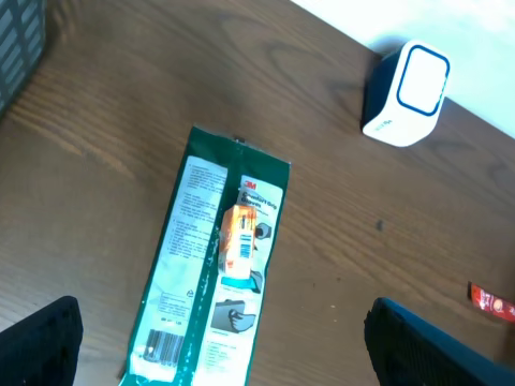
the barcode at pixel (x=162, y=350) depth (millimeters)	355
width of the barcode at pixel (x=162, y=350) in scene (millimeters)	34
